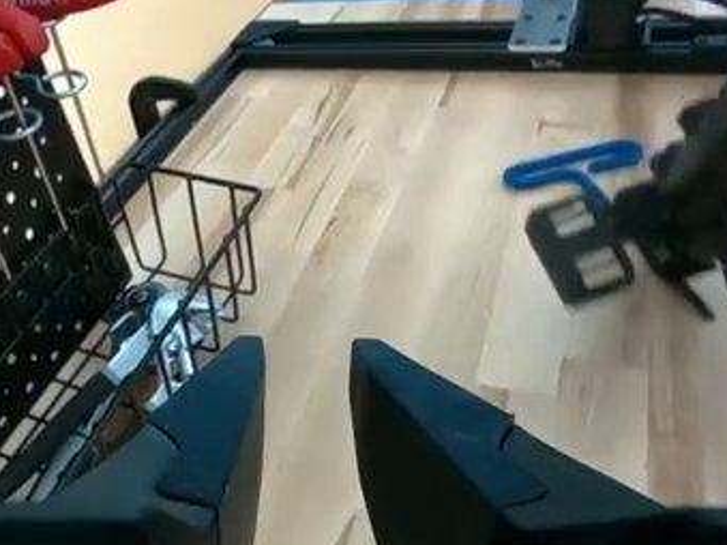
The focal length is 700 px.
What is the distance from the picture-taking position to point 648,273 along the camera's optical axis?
46.8 centimetres

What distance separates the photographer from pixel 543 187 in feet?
1.795

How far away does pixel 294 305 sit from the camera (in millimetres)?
477

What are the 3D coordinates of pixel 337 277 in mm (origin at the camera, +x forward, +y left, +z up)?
(493, 20, -4)

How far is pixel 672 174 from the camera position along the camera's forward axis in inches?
14.64

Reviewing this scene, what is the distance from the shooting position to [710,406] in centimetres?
39.2

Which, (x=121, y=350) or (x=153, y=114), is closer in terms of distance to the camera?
(x=121, y=350)

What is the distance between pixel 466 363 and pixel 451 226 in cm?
13.0

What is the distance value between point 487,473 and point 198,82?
2.345ft

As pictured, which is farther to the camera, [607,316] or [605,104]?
[605,104]

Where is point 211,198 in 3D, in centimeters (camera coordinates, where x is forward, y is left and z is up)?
(58.4, 13.2, 6.4)

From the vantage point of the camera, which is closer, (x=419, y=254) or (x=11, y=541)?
(x=11, y=541)

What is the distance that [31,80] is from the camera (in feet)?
1.139

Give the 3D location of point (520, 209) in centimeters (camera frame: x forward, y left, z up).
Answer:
(53.0, -11.1, 4.7)

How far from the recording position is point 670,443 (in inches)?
14.91

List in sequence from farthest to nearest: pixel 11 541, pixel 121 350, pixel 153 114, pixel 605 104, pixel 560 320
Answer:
pixel 153 114 → pixel 605 104 → pixel 560 320 → pixel 121 350 → pixel 11 541

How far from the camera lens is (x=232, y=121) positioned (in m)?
0.680

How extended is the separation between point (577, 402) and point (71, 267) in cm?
30.4

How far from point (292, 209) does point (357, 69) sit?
241mm

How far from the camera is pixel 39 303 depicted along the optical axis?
0.390 meters

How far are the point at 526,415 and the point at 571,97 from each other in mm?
347

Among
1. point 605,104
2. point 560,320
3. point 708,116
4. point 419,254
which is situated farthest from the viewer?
point 605,104

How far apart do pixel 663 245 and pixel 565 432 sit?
4.36 inches
